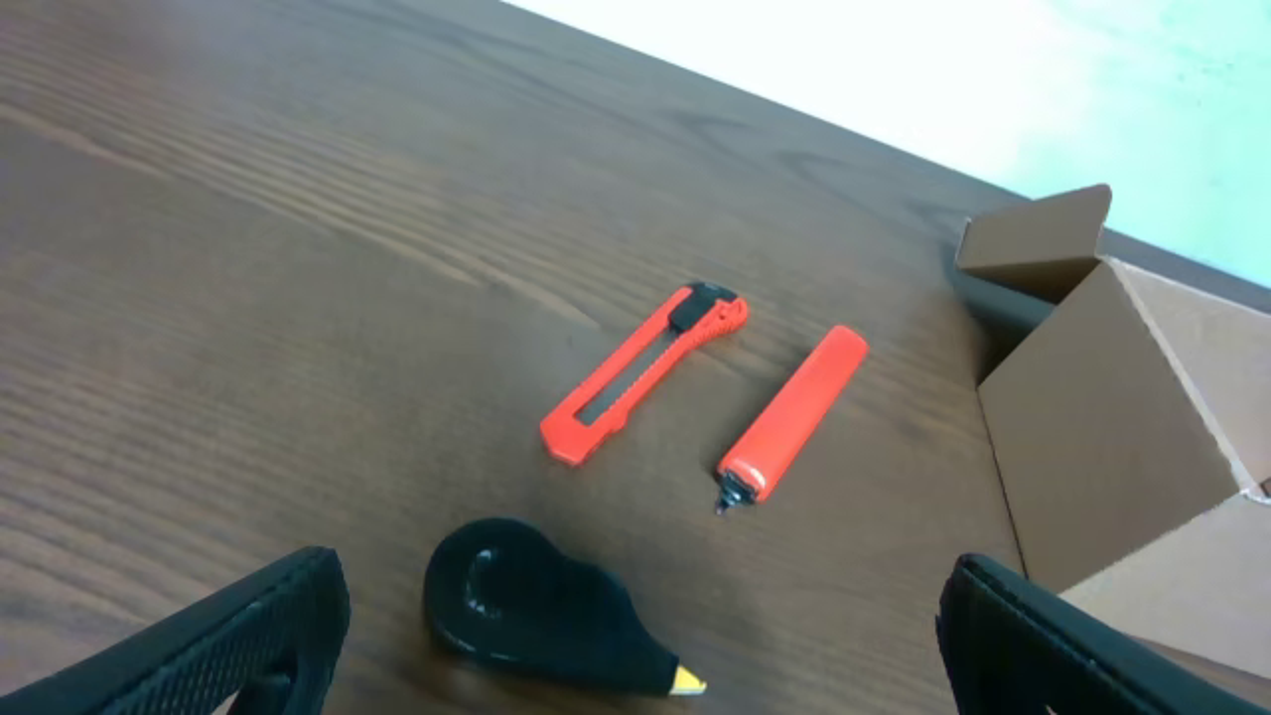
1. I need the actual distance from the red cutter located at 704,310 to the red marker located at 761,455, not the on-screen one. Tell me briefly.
Around 9.5 cm, point to point.
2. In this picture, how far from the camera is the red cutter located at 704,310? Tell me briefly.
32.6 cm.
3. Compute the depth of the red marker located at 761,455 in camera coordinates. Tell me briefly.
It's about 25.6 cm away.
